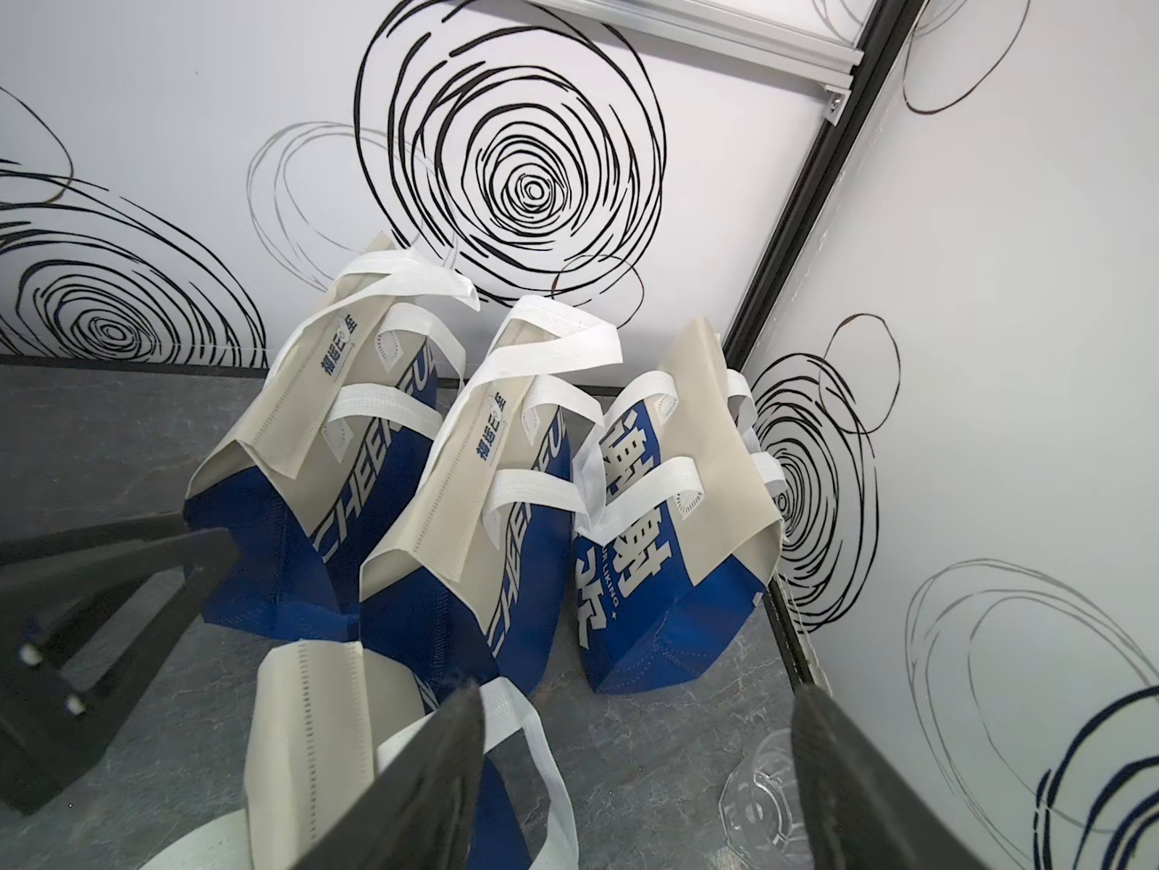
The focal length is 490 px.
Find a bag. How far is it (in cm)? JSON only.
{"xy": [307, 478], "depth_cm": 28.0}
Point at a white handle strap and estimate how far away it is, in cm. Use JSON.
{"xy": [408, 318], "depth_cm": 35.3}
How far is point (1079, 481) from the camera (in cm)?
31.7
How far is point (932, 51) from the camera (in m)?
0.433
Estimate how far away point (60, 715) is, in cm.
15.6
